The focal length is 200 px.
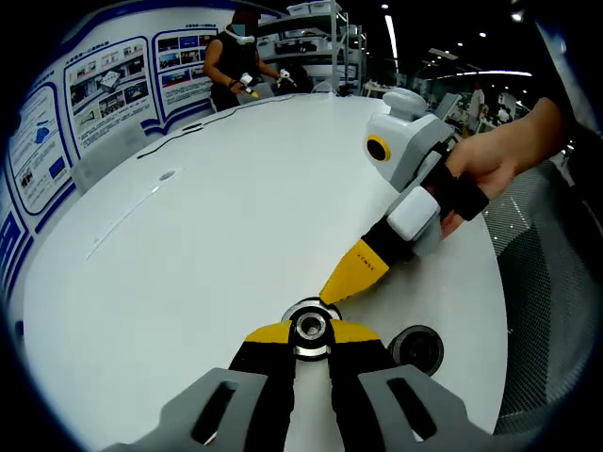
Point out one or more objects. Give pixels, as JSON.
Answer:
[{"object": "person", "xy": [236, 56]}]

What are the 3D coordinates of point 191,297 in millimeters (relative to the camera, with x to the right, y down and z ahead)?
(-107, 61, 156)

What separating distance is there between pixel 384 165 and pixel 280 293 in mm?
149

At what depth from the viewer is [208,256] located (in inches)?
7.49

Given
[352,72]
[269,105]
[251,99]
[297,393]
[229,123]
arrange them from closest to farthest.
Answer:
[297,393] < [229,123] < [269,105] < [251,99] < [352,72]

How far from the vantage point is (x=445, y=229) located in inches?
5.90

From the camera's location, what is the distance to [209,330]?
13.4 cm

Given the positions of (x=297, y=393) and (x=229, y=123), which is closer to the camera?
(x=297, y=393)

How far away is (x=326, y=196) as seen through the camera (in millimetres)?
258

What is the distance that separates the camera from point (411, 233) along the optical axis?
4.22 inches

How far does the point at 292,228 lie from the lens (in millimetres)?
217

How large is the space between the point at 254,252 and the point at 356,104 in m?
1.04

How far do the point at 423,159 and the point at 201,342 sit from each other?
0.750ft

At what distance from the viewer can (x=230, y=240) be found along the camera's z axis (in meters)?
0.21

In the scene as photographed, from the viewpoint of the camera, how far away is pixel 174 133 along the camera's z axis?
2.329 feet

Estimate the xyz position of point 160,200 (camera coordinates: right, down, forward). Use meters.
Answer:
(-0.259, -0.054, 0.281)

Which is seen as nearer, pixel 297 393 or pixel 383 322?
pixel 297 393

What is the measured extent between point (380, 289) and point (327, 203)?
0.13 m
